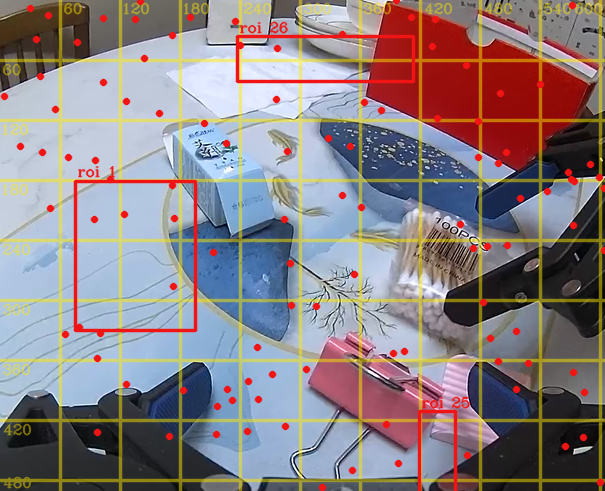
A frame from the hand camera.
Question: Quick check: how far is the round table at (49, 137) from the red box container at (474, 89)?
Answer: About 37.8 centimeters

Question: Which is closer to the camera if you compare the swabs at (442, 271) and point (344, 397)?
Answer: Point (344, 397)

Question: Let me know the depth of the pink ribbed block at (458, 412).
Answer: About 15.2 centimeters

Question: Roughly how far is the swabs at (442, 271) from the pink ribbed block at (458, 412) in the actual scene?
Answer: About 6.8 centimeters

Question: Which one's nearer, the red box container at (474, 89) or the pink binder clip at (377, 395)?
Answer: The pink binder clip

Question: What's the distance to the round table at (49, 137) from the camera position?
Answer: About 29.4 centimeters

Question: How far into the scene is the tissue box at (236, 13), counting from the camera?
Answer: About 46.9 centimeters

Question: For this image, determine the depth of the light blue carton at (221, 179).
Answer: About 21.0 centimeters

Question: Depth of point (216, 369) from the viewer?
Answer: About 16.5 centimeters

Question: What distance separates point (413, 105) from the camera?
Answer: About 37.4 centimeters

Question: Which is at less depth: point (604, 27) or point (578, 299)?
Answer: Point (578, 299)

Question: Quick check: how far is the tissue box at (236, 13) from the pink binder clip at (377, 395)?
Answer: About 50.4 centimeters

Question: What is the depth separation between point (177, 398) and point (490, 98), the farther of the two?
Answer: About 20.0 centimeters

